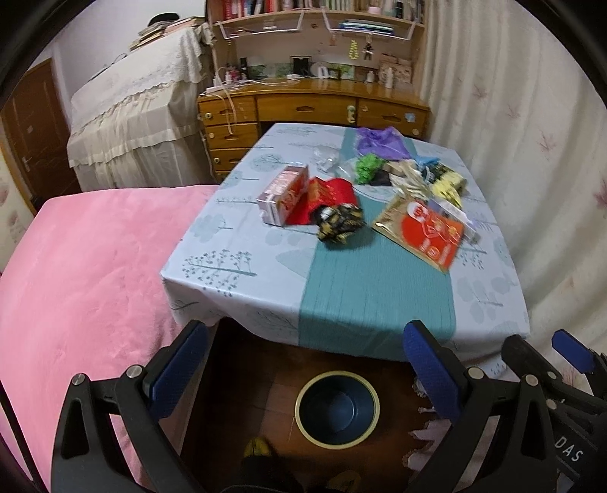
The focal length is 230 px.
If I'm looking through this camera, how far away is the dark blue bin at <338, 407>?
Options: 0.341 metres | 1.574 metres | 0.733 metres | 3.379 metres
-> 0.733 metres
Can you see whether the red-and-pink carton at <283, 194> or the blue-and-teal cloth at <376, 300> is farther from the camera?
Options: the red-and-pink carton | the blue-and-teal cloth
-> the red-and-pink carton
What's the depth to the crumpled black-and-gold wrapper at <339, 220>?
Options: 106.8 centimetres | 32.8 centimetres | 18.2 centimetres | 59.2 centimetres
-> 32.8 centimetres
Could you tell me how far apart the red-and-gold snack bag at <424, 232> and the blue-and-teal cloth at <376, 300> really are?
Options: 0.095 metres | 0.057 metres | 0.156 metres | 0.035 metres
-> 0.156 metres
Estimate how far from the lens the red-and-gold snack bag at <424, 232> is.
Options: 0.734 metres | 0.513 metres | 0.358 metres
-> 0.358 metres
